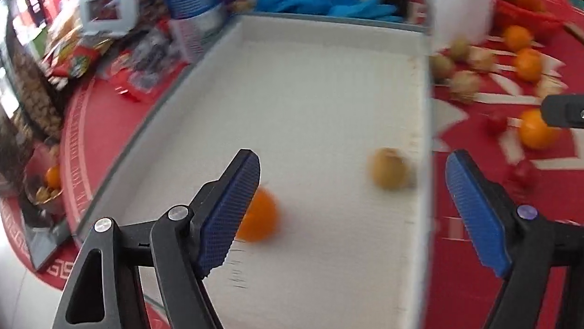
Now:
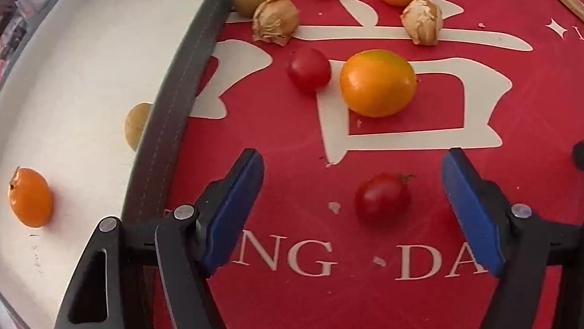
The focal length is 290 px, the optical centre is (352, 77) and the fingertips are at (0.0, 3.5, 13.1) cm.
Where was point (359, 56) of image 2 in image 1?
[527, 115]
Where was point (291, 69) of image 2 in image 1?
[491, 122]
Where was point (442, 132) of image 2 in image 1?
[568, 159]
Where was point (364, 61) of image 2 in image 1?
[535, 119]
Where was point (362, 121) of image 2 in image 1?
[528, 154]
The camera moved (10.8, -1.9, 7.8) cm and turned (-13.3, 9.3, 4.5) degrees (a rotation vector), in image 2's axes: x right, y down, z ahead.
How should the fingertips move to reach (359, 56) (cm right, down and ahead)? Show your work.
Same point in image 1: (527, 115)
Lens distortion: too large to triangulate
Estimated depth ≈ 13.8 cm
Right of the camera = (x − centre x) × depth / focal length = (359 − 352) × 13.8 / 290 = 0.3 cm
Down from the camera = (y − centre y) × depth / focal length = (56 − 77) × 13.8 / 290 = -1.0 cm
From the fingertips = (right, down, depth) − fingertips = (0.3, -1.0, 13.8) − (0.0, 3.5, 13.1) = (0.3, -4.5, 0.7) cm
Between the fingers? no
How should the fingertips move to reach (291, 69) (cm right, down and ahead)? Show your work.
Same point in image 1: (491, 122)
Lens distortion: too large to triangulate
Estimated depth ≈ 14.9 cm
Right of the camera = (x − centre x) × depth / focal length = (291 − 352) × 14.9 / 290 = -3.1 cm
Down from the camera = (y − centre y) × depth / focal length = (69 − 77) × 14.9 / 290 = -0.4 cm
From the fingertips = (right, down, depth) − fingertips = (-3.1, -0.4, 14.9) − (0.0, 3.5, 13.1) = (-3.1, -3.9, 1.8) cm
Between the fingers? no
